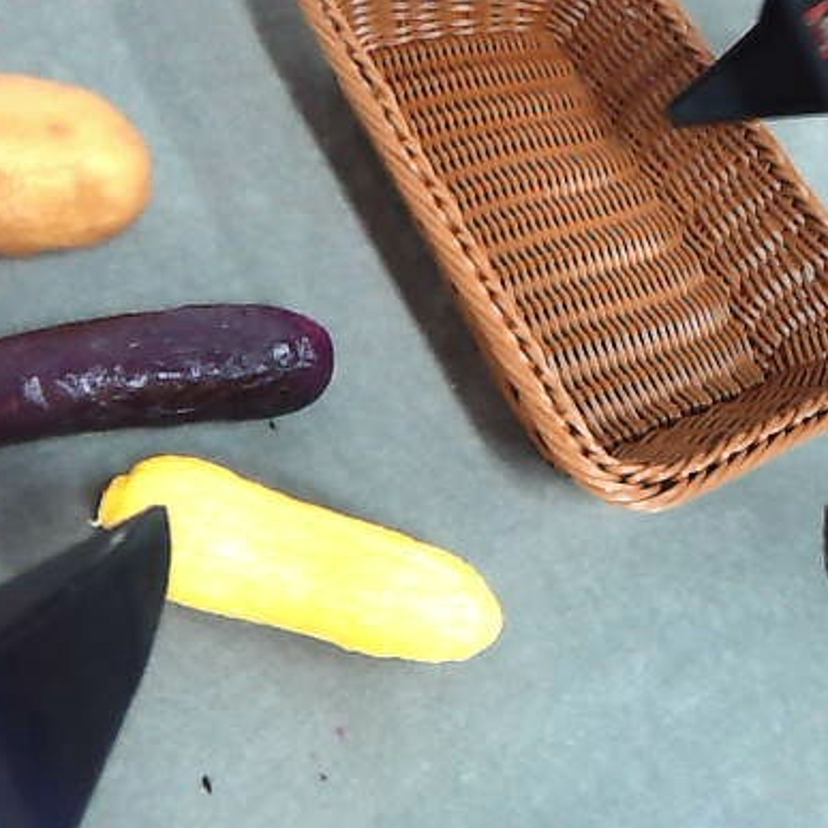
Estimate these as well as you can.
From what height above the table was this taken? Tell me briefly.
It's 0.337 m up.

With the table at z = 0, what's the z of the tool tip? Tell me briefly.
The drop is 0.219 m.

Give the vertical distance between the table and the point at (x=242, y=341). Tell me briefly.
It's 0.038 m up.

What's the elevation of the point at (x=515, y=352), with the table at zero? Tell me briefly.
Its height is 0.063 m.

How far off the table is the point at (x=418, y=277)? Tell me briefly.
It's 0.000 m up.

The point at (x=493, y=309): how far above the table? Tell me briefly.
Its height is 0.063 m.

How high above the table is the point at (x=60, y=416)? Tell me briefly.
Its height is 0.026 m.

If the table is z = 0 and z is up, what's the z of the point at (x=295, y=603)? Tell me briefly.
Its height is 0.034 m.

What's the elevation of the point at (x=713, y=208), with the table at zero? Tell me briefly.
It's 0.029 m up.

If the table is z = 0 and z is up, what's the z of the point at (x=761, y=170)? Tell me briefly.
It's 0.058 m up.

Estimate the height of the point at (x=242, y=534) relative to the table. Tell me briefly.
Its height is 0.041 m.

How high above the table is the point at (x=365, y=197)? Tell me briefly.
Its height is 0.000 m.

